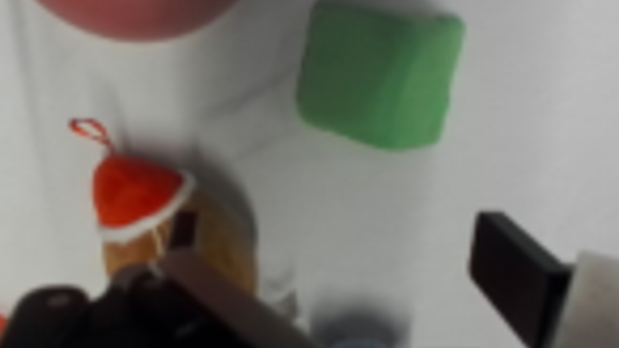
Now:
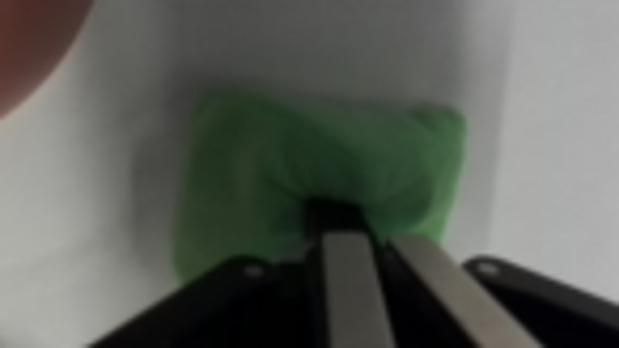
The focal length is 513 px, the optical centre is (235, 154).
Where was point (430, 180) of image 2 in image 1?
[436, 51]
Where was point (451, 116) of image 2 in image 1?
[451, 23]
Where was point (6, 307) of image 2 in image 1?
[204, 127]
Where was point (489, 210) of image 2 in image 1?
[475, 81]
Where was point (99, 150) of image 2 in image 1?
[260, 40]
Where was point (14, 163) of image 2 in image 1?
[216, 46]
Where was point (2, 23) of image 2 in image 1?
out of view
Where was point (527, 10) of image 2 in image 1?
out of view
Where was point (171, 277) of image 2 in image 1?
[292, 114]
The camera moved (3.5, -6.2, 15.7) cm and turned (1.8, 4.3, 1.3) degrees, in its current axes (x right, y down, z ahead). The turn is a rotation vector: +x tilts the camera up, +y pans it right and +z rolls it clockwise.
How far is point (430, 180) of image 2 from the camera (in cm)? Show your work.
Same point in image 1: (436, 51)
Lens distortion: small
With the camera's turn undone = (436, 51) rotated by (-1.8, -4.3, -1.3) degrees = (390, 66)
Parallax in y = 66 - 180 = -114 px
Pixels from centre = 66 - 154 = -88 px
Depth = (focal length * move down - pixels from centre * move ahead) / parallax = (513 * (-6.2) - (-88) * 15.7) / (-114) = (-3180.6 - (-1381.6)) / (-114) = -1799 / (-114) = 15.8 cm
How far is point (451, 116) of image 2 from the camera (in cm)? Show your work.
Same point in image 1: (451, 23)
Lens distortion: small
With the camera's turn undone = (451, 23) rotated by (-1.8, -4.3, -1.3) degrees = (403, 39)
Parallax in y = 39 - 116 = -77 px
Pixels from centre = 39 - 154 = -115 px
Depth = (focal length * move down - pixels from centre * move ahead) / parallax = (513 * (-6.2) - (-115) * 15.7) / (-77) = (-3180.6 - (-1805.5)) / (-77) = -1375.1 / (-77) = 17.9 cm
